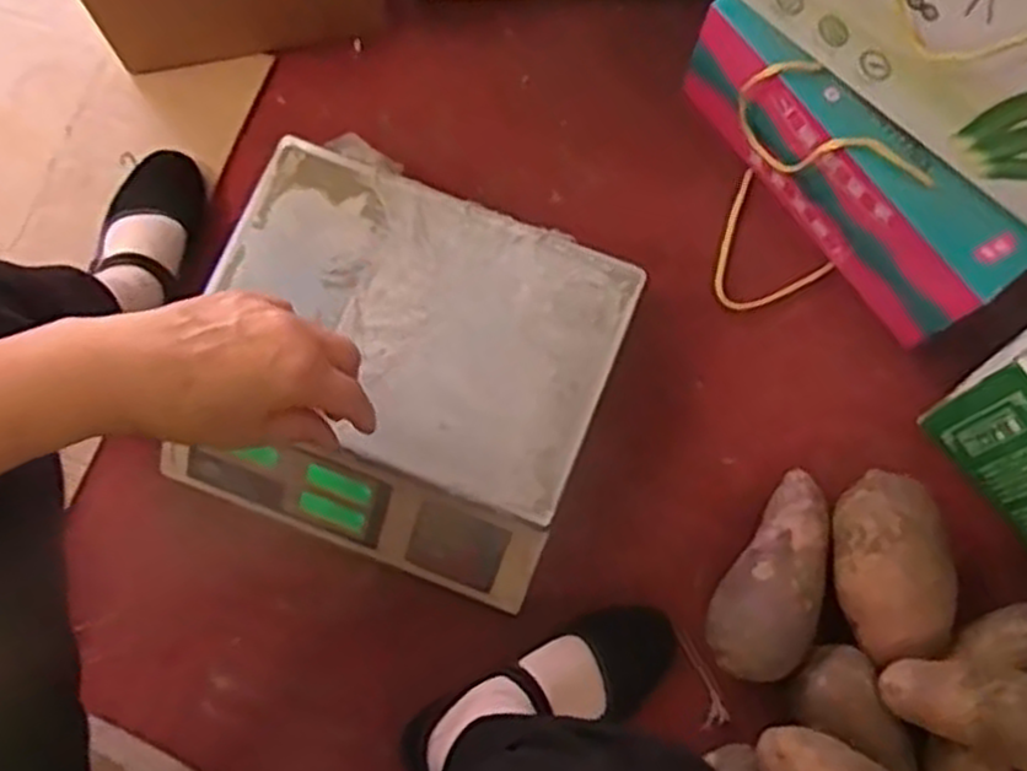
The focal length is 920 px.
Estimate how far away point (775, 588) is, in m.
0.722
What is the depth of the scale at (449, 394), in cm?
78.1
